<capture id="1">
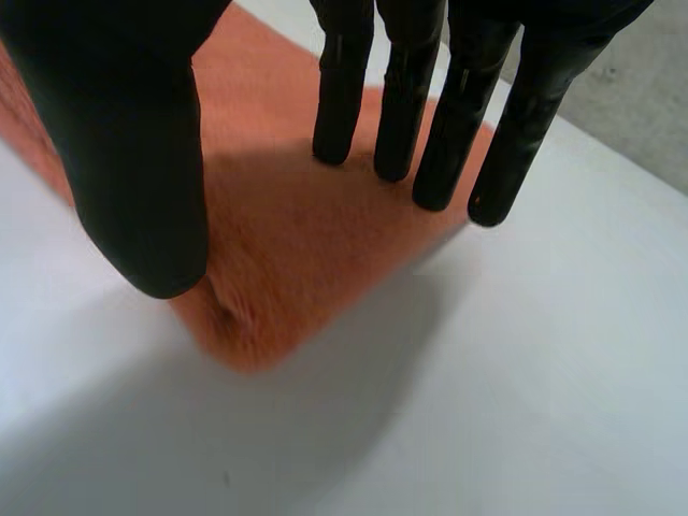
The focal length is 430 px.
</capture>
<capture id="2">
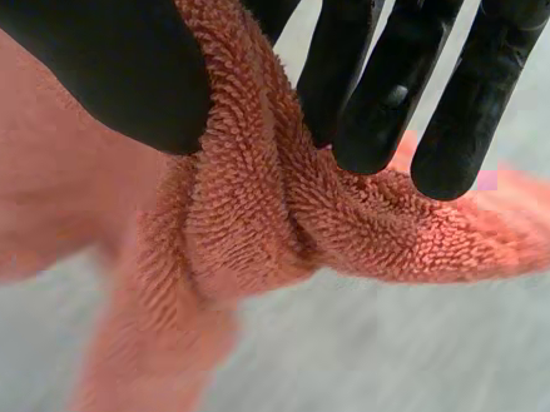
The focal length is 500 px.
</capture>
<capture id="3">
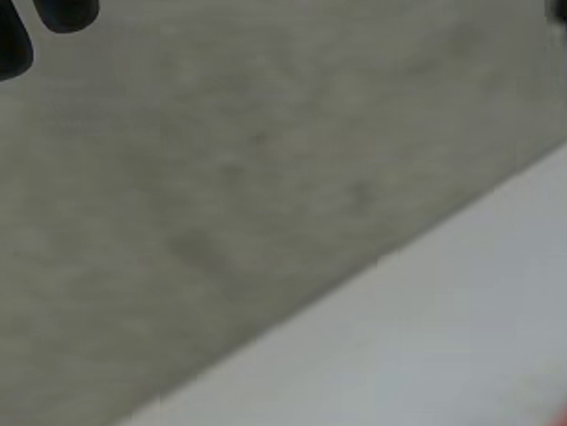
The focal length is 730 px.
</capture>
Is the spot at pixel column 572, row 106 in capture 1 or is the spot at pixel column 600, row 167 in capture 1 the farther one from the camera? The spot at pixel column 572, row 106 in capture 1 is the more distant one.
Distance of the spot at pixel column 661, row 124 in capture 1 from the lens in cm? Around 53.3 cm.
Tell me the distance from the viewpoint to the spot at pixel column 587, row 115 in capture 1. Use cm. Approximately 57.6 cm.
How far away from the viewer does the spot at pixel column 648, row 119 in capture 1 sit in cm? The camera is 54.0 cm from the spot at pixel column 648, row 119 in capture 1.
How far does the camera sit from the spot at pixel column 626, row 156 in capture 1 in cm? 56.6 cm, roughly.
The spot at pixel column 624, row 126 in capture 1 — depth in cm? It's 55.7 cm away.
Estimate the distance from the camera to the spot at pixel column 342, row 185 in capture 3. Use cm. 73.4 cm from the camera.
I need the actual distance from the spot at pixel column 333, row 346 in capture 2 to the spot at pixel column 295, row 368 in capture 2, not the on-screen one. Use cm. 5.1 cm or so.
